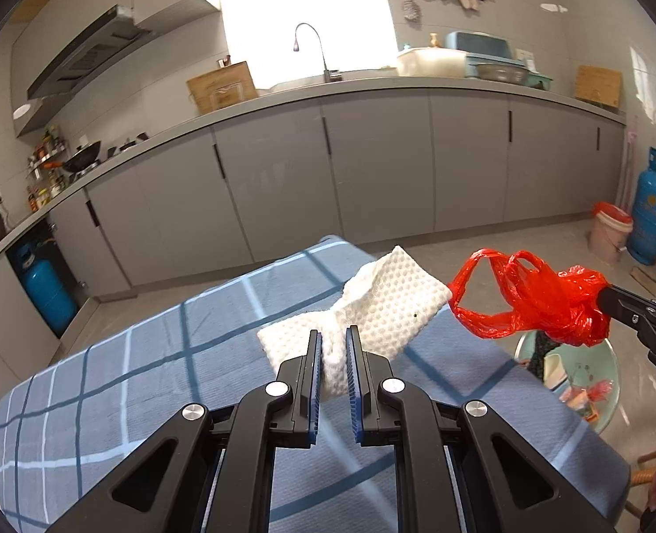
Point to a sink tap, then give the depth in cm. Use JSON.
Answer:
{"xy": [326, 75], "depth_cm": 112.7}

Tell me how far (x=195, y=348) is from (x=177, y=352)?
27 millimetres

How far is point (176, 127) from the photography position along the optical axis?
855mm

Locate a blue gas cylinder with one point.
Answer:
(653, 208)

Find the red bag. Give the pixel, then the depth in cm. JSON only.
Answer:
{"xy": [536, 301], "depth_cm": 12.6}

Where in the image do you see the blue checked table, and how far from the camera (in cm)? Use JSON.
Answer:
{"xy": [157, 375], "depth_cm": 25.5}

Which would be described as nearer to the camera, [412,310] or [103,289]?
[412,310]

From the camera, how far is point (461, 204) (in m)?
1.113

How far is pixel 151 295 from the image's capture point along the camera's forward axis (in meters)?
1.310

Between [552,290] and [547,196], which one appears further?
[547,196]

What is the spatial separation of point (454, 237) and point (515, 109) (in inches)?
27.70

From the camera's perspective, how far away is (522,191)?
1070mm

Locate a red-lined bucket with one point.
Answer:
[611, 230]

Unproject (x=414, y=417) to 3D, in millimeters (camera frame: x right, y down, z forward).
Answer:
(22, 39, 60)

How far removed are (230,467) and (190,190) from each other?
3.866ft

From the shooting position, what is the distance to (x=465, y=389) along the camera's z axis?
0.199 meters

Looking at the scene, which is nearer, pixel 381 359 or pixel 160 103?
pixel 381 359

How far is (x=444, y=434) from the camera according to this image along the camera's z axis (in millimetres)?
60

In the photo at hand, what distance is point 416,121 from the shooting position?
0.908 m

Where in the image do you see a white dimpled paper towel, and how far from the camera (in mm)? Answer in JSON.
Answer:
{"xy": [386, 305], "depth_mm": 133}

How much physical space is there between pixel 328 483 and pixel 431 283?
16.5cm

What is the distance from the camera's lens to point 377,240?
47.42 inches

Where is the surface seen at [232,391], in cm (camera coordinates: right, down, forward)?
(-9.4, 12.4, 23.8)
